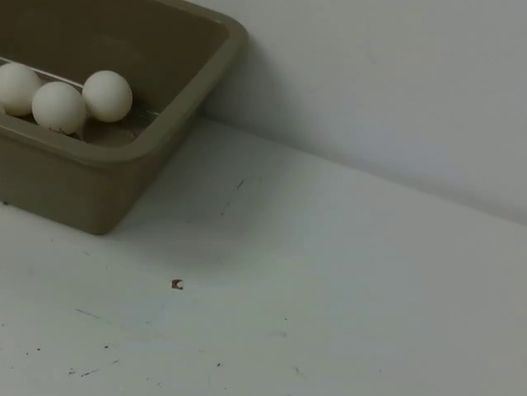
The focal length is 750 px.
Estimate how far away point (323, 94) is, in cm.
61.5
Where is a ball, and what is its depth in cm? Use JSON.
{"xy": [105, 91], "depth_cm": 59.8}
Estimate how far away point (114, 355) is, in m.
0.455
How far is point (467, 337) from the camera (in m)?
0.519
